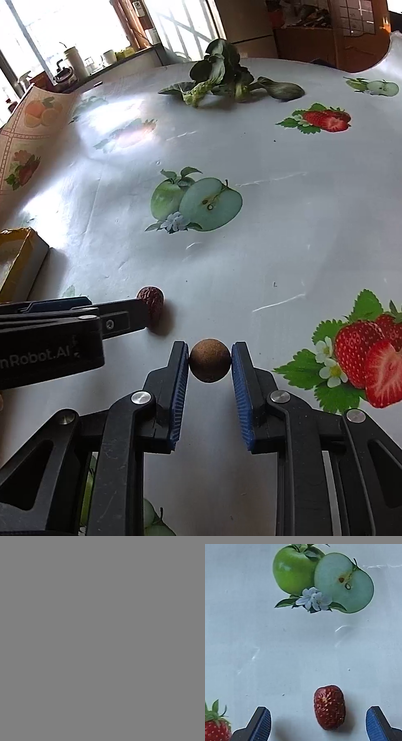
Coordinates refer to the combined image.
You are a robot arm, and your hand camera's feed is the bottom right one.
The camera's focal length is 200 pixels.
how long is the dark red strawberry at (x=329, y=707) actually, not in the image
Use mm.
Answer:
At its longest, the dark red strawberry at (x=329, y=707) measures roughly 30 mm.
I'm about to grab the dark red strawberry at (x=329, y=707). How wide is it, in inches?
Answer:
The dark red strawberry at (x=329, y=707) is roughly 0.8 in across.
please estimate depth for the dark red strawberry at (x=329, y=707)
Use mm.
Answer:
The dark red strawberry at (x=329, y=707) sits 124 mm from the camera.
